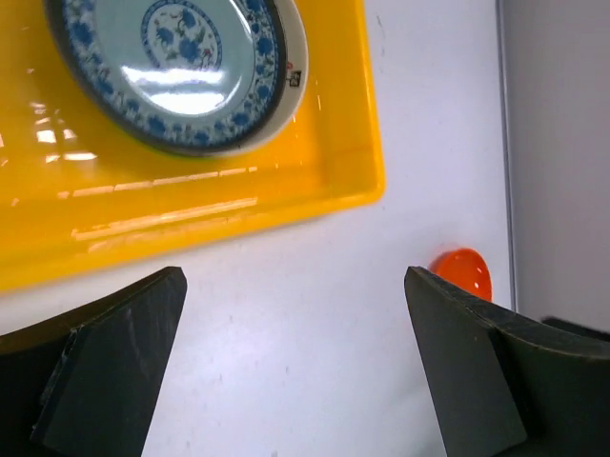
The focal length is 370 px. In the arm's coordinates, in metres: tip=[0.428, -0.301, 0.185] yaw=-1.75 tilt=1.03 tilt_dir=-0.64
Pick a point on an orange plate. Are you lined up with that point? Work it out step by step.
Orange plate: pixel (91, 199)
Going straight down, the gripper lands at: (170, 254)
Offset right in the picture: about -0.053 m
Offset up in the picture: about 0.040 m
Picture right, in the arm's axes = (cos(yaw), sin(yaw)) = (cos(-1.75), sin(-1.75)) = (-0.178, -0.984)
Picture up, in the arm's axes = (-sin(yaw), cos(yaw)) = (0.984, -0.178)
Move = offset right * picture right + offset up * picture up = -0.053 * (-0.178, -0.984) + 0.040 * (0.984, -0.178) = (0.049, 0.045) m
New position = tip + move = (0.428, -0.301) + (0.049, 0.045) = (0.477, -0.256) m
Distance to move = sqrt(0.049^2 + 0.045^2) = 0.067 m
Lined up (within 0.02 m)? 0.067 >= 0.02, so no
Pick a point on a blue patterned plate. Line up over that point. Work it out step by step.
Blue patterned plate: pixel (187, 71)
Going straight down, the gripper lands at: (170, 254)
Offset right in the picture: about -0.002 m
Offset up in the picture: about 0.123 m
Picture right, in the arm's axes = (cos(yaw), sin(yaw)) = (cos(-1.75), sin(-1.75)) = (-0.178, -0.984)
Picture up, in the arm's axes = (-sin(yaw), cos(yaw)) = (0.984, -0.178)
Move = offset right * picture right + offset up * picture up = -0.002 * (-0.178, -0.984) + 0.123 * (0.984, -0.178) = (0.121, -0.020) m
New position = tip + move = (0.428, -0.301) + (0.121, -0.020) = (0.549, -0.321) m
Distance to move = sqrt(0.121^2 + (-0.020)^2) = 0.123 m
Already lined up (within 0.02 m)? 0.123 >= 0.02, so no
